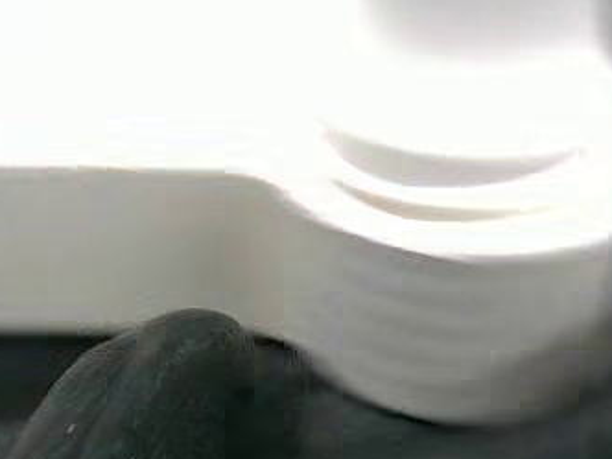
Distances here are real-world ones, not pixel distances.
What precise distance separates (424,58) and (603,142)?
2.1 cm

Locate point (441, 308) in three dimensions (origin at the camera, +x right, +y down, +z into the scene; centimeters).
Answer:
(1.6, 0.9, 8.8)

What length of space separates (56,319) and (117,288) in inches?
0.45

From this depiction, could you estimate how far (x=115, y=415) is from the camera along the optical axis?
0.229ft

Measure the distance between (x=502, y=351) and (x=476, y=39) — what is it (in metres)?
0.04

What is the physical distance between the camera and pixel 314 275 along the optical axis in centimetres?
9.4

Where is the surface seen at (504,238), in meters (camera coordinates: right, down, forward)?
(0.022, 0.001, 0.082)

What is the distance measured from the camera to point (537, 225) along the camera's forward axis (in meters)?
0.08

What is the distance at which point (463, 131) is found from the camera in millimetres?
78

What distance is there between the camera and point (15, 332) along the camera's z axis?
11.3 centimetres

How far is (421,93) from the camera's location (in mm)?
81

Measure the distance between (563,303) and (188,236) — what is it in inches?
1.90

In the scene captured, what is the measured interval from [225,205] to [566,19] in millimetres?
46

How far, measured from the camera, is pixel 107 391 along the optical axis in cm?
7.3

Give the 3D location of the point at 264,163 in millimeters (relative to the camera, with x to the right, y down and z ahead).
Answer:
(-5, -8, 92)

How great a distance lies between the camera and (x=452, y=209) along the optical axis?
0.270ft

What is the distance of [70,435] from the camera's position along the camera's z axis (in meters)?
0.07
